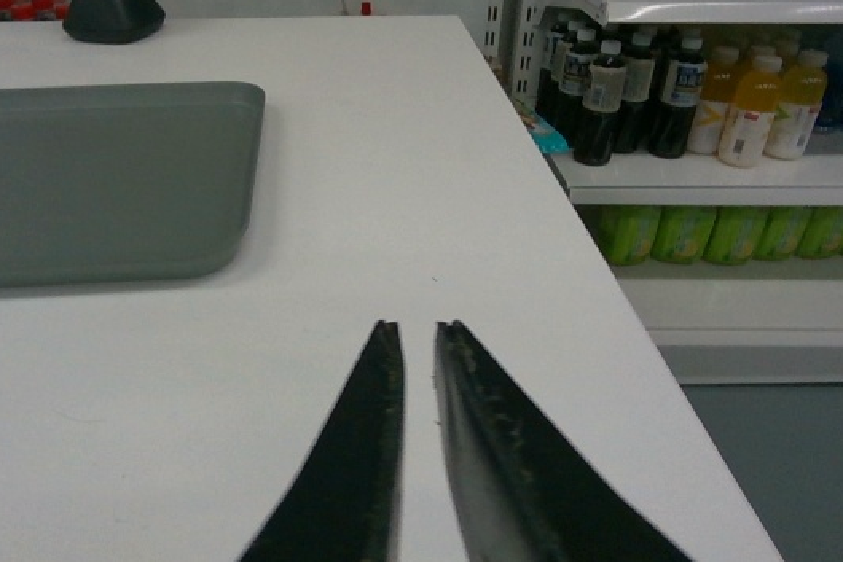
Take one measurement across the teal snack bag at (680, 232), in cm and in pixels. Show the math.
Physical span ≈ 10.5 cm
Endpoints: (658, 226), (708, 240)
Span in pixels = √((708 - 658)² + (240 - 226)²) = 52 px
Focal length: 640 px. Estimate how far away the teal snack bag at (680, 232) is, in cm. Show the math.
Depth = focal length × physical span / span in pixels = 640 × 10.5 / 52 = 129.2 cm
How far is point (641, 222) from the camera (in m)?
1.22
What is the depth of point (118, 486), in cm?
23.3
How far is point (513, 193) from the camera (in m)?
0.42
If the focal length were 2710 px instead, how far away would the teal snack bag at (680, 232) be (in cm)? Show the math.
Depth = focal length × physical span / span in pixels = 2710 × 10.5 / 52 = 547.2 cm
